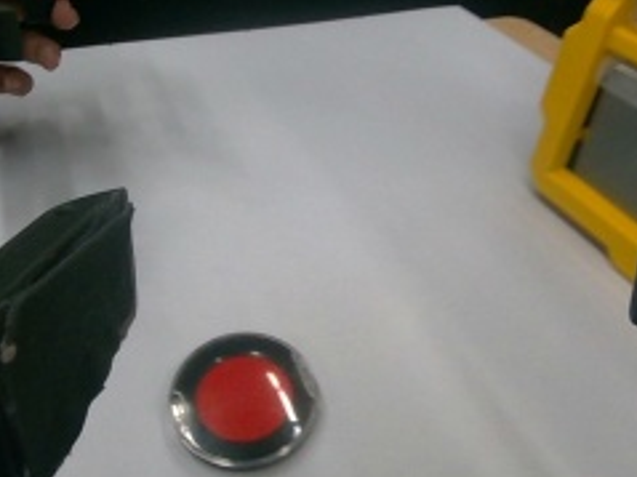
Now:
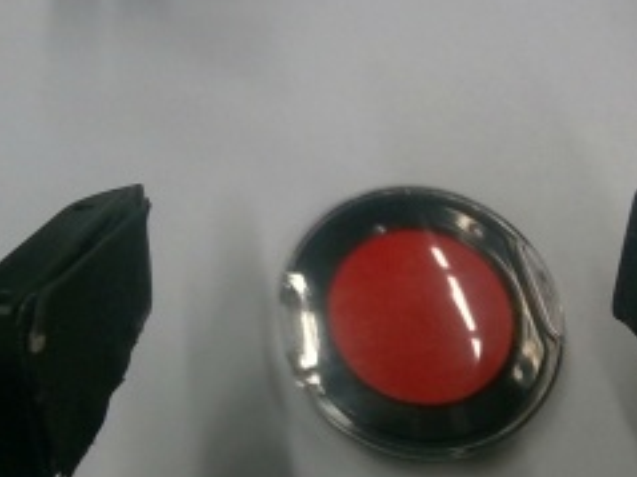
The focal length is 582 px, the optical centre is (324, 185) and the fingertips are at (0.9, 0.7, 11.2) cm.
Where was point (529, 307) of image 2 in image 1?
[299, 386]
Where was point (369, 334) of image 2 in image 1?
[218, 411]
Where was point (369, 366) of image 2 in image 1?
[219, 426]
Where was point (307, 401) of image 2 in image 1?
[187, 450]
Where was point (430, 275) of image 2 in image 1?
[249, 378]
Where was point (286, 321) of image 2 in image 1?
[174, 412]
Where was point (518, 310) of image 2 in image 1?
[294, 387]
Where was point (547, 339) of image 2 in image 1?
[309, 399]
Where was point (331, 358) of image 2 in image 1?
[199, 425]
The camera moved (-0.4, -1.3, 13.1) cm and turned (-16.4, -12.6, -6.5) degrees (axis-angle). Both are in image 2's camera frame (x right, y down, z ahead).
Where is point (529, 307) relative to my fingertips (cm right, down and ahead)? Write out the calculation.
Same point in image 1: (299, 386)
Lens distortion: small
Without the rotation = (299, 386) rotated by (16.4, 12.6, 6.5) degrees = (414, 216)
Shift in x = 414 - 529 = -115 px
Pixels from centre = 414 - 324 = 90 px
Depth = (focal length · move right - pixels from centre · move ahead) / shift = (582 · (-0.4) - 90 · 13.1) / (-115) = (-232.8 - 1179) / (-115) = -1411.8 / (-115) = 12.3 cm
Right of the camera = (x - centre x) · depth / focal length = (529 - 324) · 12.3 / 582 = 4.3 cm
Down from the camera = (y - centre y) · depth / focal length = (307 - 185) · 12.3 / 582 = 2.6 cm
From the fingertips = (right, down, depth) - fingertips = (4.3, 2.6, 12.3) - (0.9, 0.7, 11.2) = (3.4, 1.9, 1.1) cm
Would the fingertips close on that exact spot? no
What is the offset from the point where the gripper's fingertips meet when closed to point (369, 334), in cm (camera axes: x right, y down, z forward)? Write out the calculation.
Same point in image 1: (218, 411)
Lens distortion: small
Without the rotation = (218, 411) rotated by (16.4, 12.6, 6.5) degrees = (336, 226)
Shift in y = 226 - 334 = -108 px
Pixels from centre = 226 - 185 = 41 px
Depth = (focal length · move down - pixels from centre · move ahead) / shift = (582 · (-1.3) - 41 · 13.1) / (-108) = (-756.6 - 537.1) / (-108) = -1293.7 / (-108) = 12.0 cm
Right of the camera = (x - centre x) · depth / focal length = (369 - 324) · 12.0 / 582 = 0.9 cm
Down from the camera = (y - centre y) · depth / focal length = (334 - 185) · 12.0 / 582 = 3.1 cm
From the fingertips = (right, down, depth) - fingertips = (0.9, 3.1, 12.0) - (0.9, 0.7, 11.2) = (0.0, 2.4, 0.8) cm
Would the fingertips close on that exact spot? no
